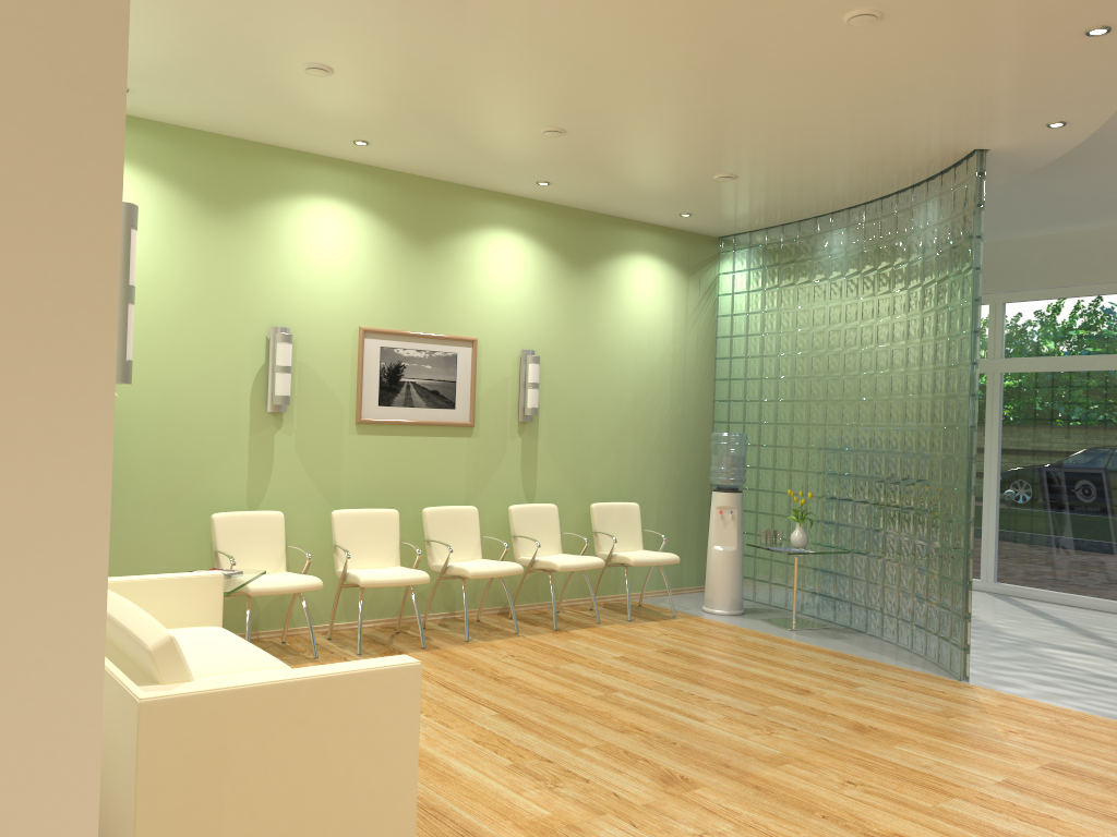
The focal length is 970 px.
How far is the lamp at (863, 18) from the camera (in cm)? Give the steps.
Endpoints: (843, 17), (882, 17)
True size ≈ 16.9 cm
Size in the image = 882 - 843 = 39 px
Distance = focal length × true size / size in the image = 970 × 16.9 / 39 = 420.3 cm
